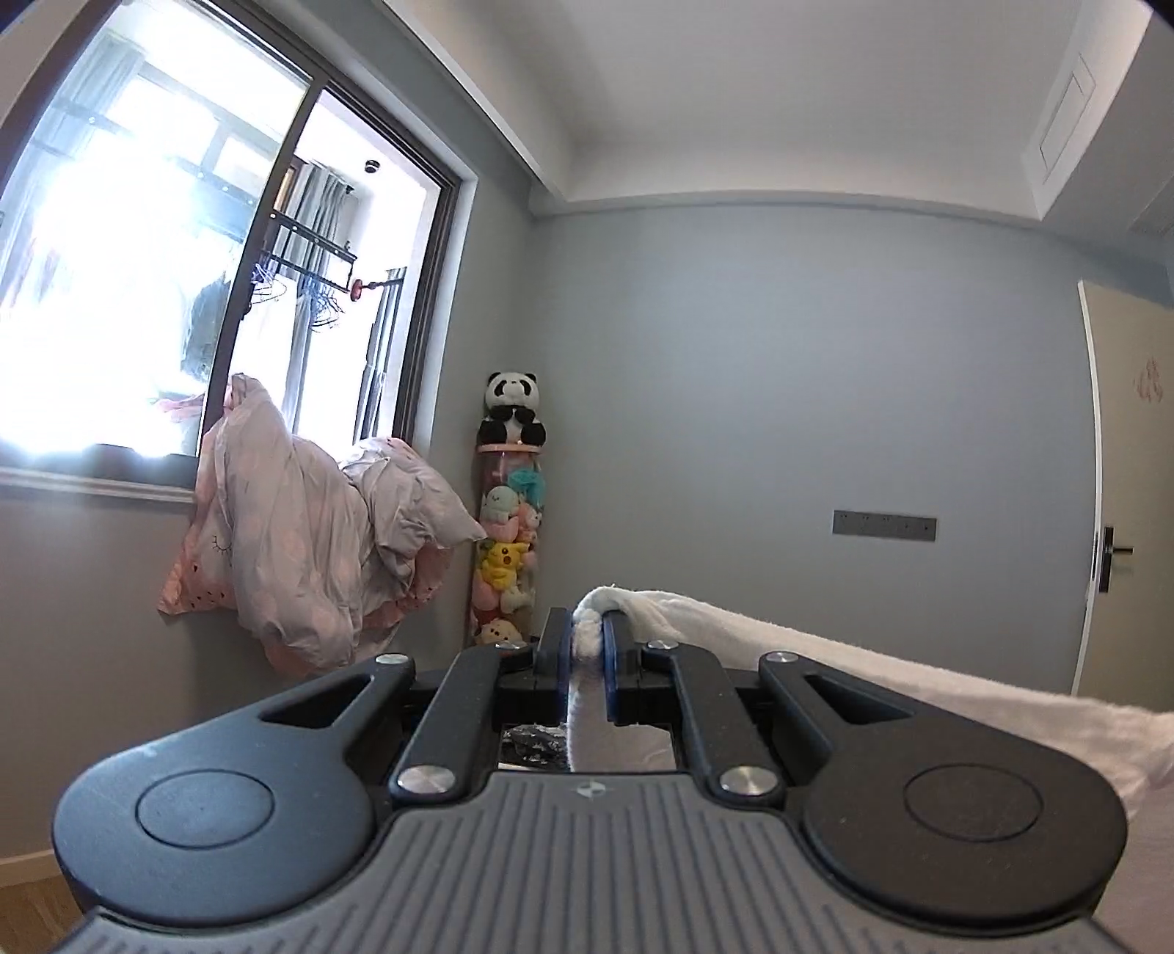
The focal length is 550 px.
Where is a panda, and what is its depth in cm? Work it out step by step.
Pixel: (511, 392)
Endpoints: (511, 443), (513, 372)
Apparent size = √((513 - 511)² + (443 - 372)²) = 71 px
Actual size ≈ 30.1 cm
Distance = focal length × actual size / apparent size = 550 × 30.1 / 71 = 233.2 cm
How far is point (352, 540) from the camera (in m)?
1.337
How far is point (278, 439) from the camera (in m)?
1.164
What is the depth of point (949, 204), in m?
1.775
